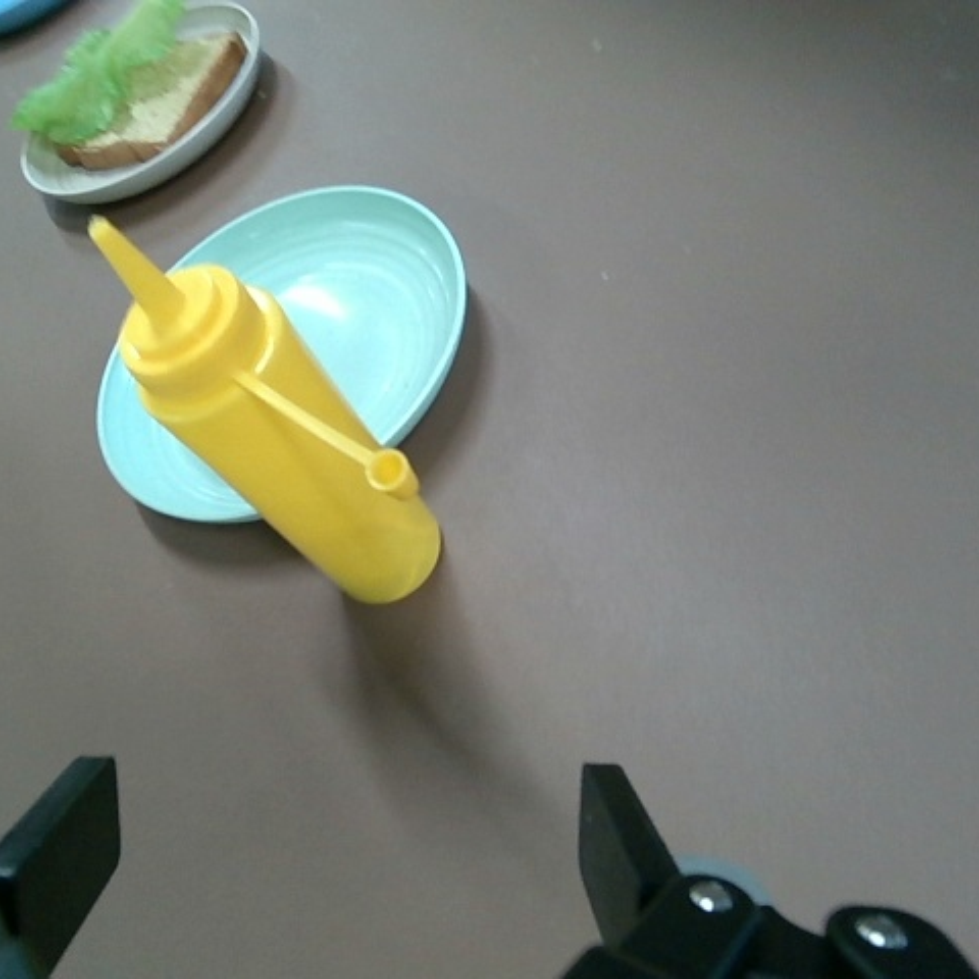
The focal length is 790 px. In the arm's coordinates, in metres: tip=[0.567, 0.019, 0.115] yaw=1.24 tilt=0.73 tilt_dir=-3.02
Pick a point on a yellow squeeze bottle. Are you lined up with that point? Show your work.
Yellow squeeze bottle: at (229, 378)
Going straight down, the gripper lands at: (505, 840)
Error right in the picture: about -0.029 m
Error up in the picture: about 0.099 m
Picture right, in the arm's axes = (cos(yaw), sin(yaw)) = (cos(1.24), sin(1.24)) = (0.325, 0.946)
Picture up, in the arm's axes = (-sin(yaw), cos(yaw)) = (-0.946, 0.325)
Move = error right * picture right + error up * picture up = -0.029 * (0.325, 0.946) + 0.099 * (-0.946, 0.325) = (-0.103, 0.005) m
New position = tip + move = (0.567, 0.019) + (-0.103, 0.005) = (0.464, 0.024) m
Distance to move = sqrt((-0.103)^2 + 0.005^2) = 0.103 m
Lined up (within 0.02 m)? 0.103 >= 0.02, so no
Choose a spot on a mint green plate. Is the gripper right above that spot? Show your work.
Mint green plate: at (359, 264)
Going straight down, the gripper lands at: (505, 840)
Error right in the picture: about -0.053 m
Error up in the picture: about 0.277 m
Picture right, in the arm's axes = (cos(yaw), sin(yaw)) = (cos(1.24), sin(1.24)) = (0.325, 0.946)
Picture up, in the arm's axes = (-sin(yaw), cos(yaw)) = (-0.946, 0.325)
Move = error right * picture right + error up * picture up = -0.053 * (0.325, 0.946) + 0.277 * (-0.946, 0.325) = (-0.279, 0.040) m
New position = tip + move = (0.567, 0.019) + (-0.279, 0.040) = (0.288, 0.059) m
Distance to move = sqrt((-0.279)^2 + 0.040^2) = 0.282 m
Lined up (within 0.02 m)? 0.282 >= 0.02, so no
